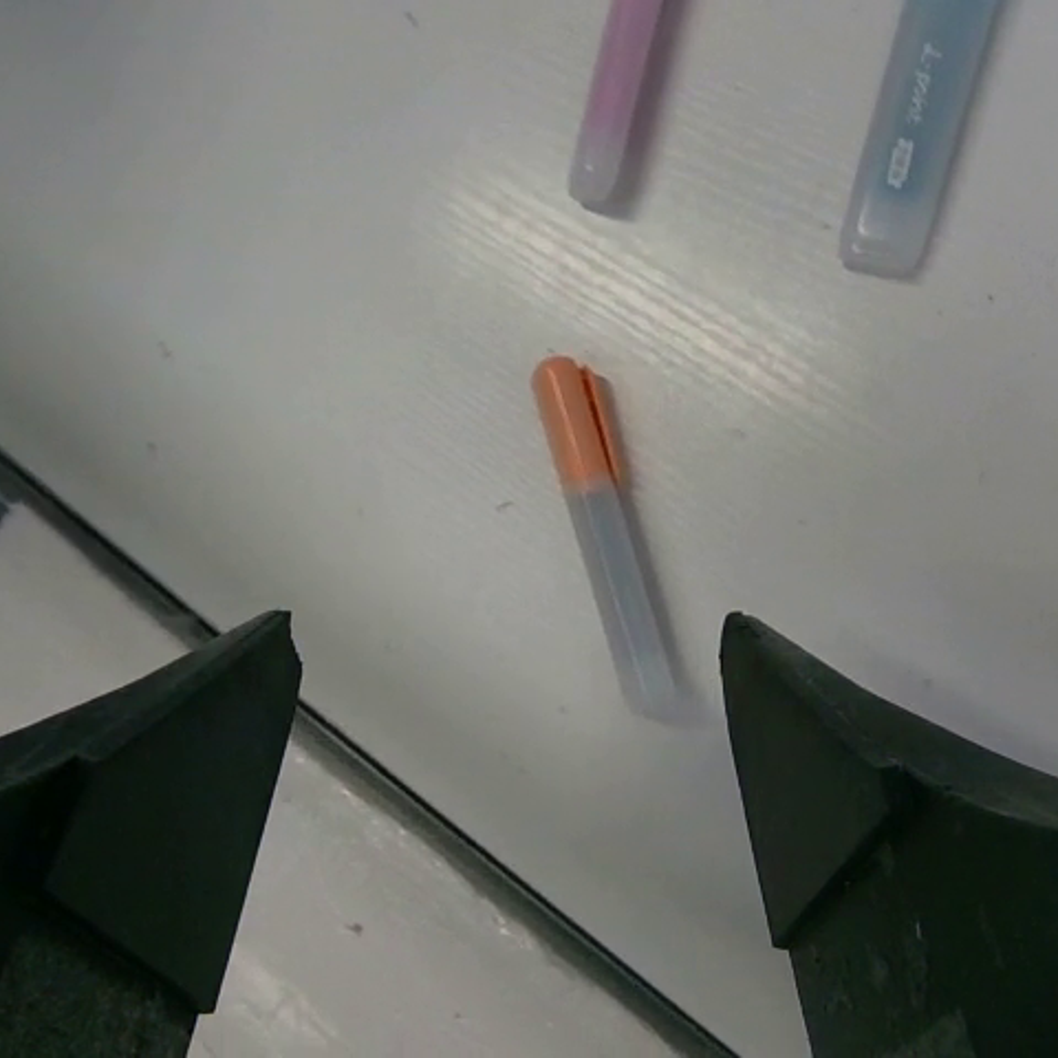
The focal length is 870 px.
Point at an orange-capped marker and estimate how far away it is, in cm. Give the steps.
Pixel: (605, 530)
Edges: (558, 355), (663, 721)
Size in the image = √((663 - 558)² + (721 - 355)²) = 381 px
Real size ≈ 12.3 cm
Distance = focal length × real size / size in the image = 870 × 12.3 / 381 = 28.1 cm
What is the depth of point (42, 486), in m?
0.384
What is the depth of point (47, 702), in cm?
37.7
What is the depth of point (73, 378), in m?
0.373
